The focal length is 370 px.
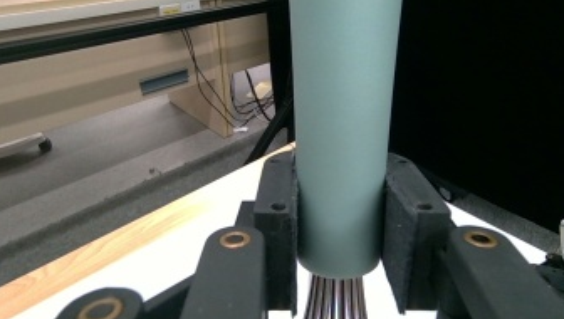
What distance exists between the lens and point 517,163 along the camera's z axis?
0.780 meters

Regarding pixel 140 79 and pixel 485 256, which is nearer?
pixel 485 256

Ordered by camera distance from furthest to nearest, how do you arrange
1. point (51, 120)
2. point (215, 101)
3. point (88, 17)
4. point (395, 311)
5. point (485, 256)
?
point (215, 101)
point (51, 120)
point (88, 17)
point (395, 311)
point (485, 256)

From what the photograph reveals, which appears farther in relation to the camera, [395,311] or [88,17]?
[88,17]

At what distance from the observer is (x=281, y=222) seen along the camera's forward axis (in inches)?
2.97

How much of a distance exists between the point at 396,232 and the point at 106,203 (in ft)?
5.113

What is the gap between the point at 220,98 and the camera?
1.731 m

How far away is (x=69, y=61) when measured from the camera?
125.8cm

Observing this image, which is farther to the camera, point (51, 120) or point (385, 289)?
point (51, 120)

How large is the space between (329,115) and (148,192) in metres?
1.546

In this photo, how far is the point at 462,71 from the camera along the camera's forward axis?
2.603 feet

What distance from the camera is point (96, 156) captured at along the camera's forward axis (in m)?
1.718

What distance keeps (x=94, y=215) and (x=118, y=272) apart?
107.9cm

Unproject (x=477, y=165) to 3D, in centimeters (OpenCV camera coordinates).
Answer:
(46.8, 1.4, 84.9)

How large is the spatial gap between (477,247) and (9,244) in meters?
1.600

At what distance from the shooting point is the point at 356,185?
85mm

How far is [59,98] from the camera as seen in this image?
50.81 inches

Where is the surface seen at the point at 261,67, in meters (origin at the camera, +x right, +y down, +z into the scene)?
(-0.121, -0.539, 2.157)

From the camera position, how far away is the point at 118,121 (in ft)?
6.521

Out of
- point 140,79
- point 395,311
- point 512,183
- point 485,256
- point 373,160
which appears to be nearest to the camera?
point 485,256

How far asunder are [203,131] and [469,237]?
189.0cm

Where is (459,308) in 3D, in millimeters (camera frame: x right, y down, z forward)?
(33, 28, 67)

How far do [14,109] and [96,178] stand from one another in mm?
449
